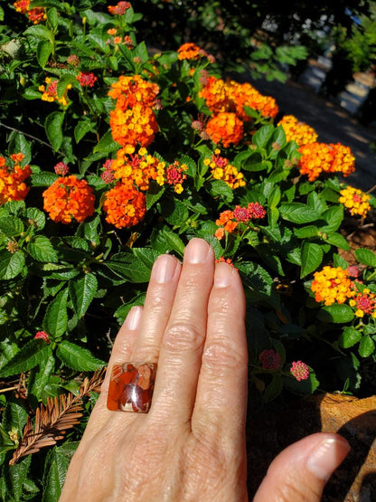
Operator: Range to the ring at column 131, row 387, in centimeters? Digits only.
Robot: 18.7
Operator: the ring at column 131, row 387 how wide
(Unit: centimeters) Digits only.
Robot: 2.2
